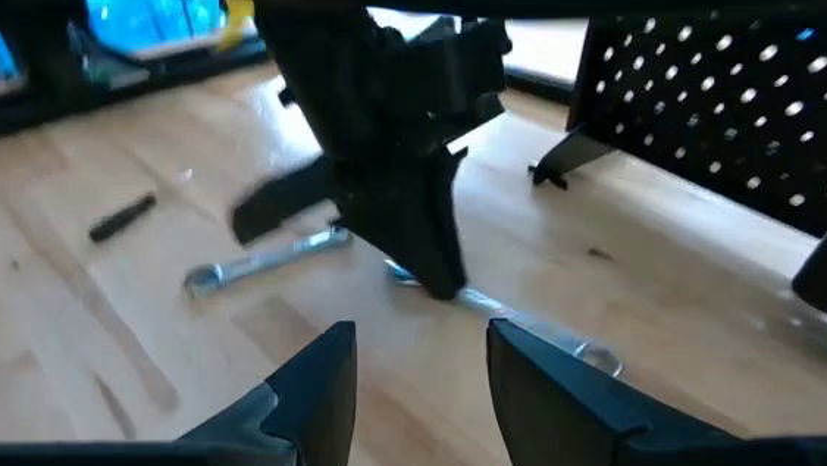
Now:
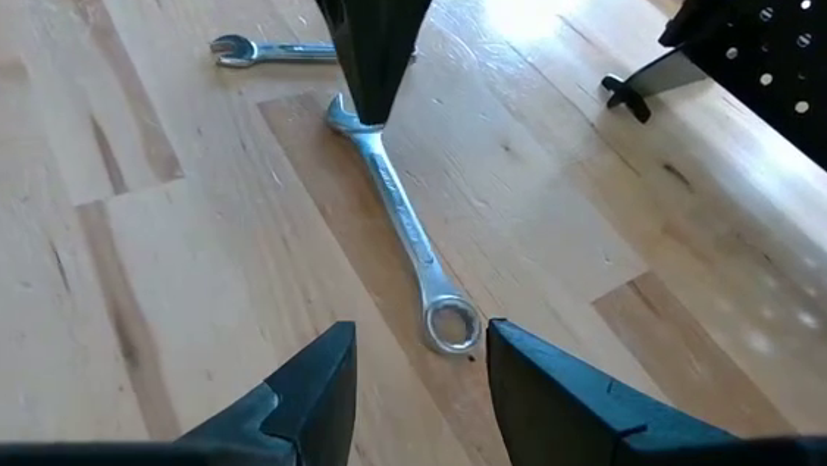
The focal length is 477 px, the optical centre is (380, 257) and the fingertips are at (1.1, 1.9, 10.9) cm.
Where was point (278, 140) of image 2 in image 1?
[256, 344]
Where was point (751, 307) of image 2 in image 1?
[708, 352]
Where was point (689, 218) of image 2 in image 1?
[628, 288]
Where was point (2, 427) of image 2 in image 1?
out of view
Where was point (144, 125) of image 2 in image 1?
[141, 370]
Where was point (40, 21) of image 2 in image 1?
[40, 308]
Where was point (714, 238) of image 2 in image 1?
[655, 299]
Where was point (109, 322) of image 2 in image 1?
out of view
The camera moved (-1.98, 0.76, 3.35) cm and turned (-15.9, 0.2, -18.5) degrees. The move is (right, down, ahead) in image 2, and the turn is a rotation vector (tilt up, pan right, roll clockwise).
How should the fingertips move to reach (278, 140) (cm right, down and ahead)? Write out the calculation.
Match in image 1: (256, 344)
Lens distortion: small
Without the rotation = (256, 344) rotated by (15.9, -0.2, 18.5) degrees = (254, 169)
Shift in y = 169 − 140 = 29 px
Pixels from centre = 169 − 257 = -88 px
Depth = (focal length × move down − pixels from centre × move ahead) ÷ shift = (477 × 0.76 − (-88) × 3.35) ÷ 29 = (362.52 − (-294.8)) ÷ 29 = 657.32 ÷ 29 = 22.7 cm
Right of the camera = (x − centre x) × depth ÷ focal length = (278 − 380) × 22.7 ÷ 477 = -4.9 cm
Down from the camera = (y − centre y) × depth ÷ focal length = (140 − 257) × 22.7 ÷ 477 = -5.6 cm
Offset = (right, down, depth) − fingertips = (-4.9, -5.6, 22.7) − (1.1, 1.9, 10.9) = (-6.0, -7.5, 11.8) cm
Between the fingers? no
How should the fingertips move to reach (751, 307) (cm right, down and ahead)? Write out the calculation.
Match in image 1: (708, 352)
Lens distortion: small
Without the rotation = (708, 352) rotated by (15.9, -0.2, 18.5) degrees = (667, 315)
Shift in x = 667 − 751 = -84 px
Pixels from centre = 667 − 380 = 287 px
Depth = (focal length × move right − pixels from centre × move ahead) ÷ shift = (477 × (-1.98) − 287 × 3.35) ÷ (-84) = (-944.46 − 961.45) ÷ (-84) = -1905.91 ÷ (-84) = 22.7 cm
Right of the camera ≈ 17.9 cm
Down from the camera ≈ 2.4 cm
Offset = (right, down, depth) − fingertips = (17.9, 2.4, 22.7) − (1.1, 1.9, 10.9) = (16.8, 0.5, 11.8) cm
Between the fingers? no
